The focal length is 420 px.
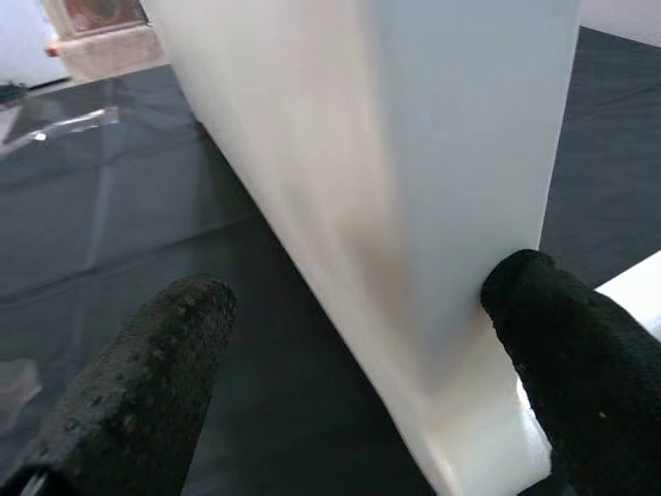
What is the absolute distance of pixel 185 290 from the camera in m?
0.083

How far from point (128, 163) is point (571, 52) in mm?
478

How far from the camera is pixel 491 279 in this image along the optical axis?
91mm

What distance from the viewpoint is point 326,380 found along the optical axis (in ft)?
0.730

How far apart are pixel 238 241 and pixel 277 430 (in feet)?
0.530

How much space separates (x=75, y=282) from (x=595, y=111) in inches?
19.27

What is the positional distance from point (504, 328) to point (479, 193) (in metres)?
0.029

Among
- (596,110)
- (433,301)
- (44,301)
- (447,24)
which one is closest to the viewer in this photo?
(447,24)

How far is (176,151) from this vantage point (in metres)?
0.471

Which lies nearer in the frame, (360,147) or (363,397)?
(360,147)

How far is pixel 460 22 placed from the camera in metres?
0.061

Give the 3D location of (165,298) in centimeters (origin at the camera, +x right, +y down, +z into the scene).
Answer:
(-3.2, 1.0, 8.0)

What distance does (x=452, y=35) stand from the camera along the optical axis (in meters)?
0.061

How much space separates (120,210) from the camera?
0.390m

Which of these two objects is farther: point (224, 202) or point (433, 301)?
point (224, 202)

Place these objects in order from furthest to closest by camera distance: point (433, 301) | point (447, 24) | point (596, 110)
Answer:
point (596, 110) > point (433, 301) > point (447, 24)

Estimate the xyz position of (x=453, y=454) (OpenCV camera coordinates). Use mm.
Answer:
(42, 73, 148)

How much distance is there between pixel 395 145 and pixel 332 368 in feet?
0.584

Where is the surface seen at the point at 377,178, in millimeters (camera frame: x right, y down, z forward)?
(8, -13, 80)

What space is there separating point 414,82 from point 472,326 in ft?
0.195

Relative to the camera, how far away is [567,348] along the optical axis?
7.1cm

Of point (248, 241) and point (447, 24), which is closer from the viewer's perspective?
point (447, 24)

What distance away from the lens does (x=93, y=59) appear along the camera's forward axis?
1.014 metres
